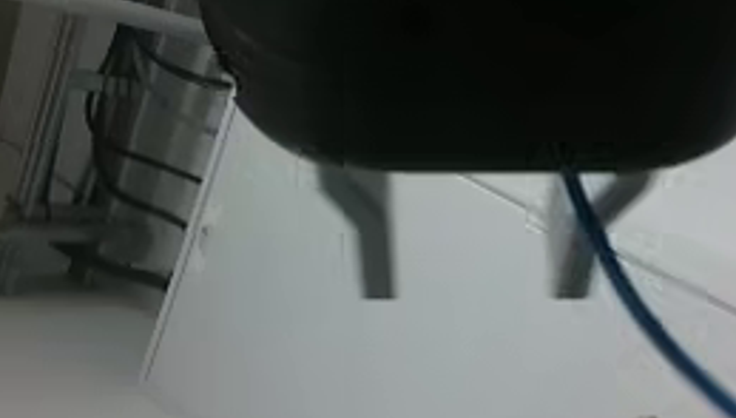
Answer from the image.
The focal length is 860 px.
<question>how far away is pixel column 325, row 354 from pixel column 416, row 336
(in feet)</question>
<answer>roughly 0.6ft</answer>
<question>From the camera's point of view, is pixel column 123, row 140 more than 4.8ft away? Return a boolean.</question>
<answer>true</answer>
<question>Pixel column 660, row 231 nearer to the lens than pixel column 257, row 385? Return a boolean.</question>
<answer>true</answer>
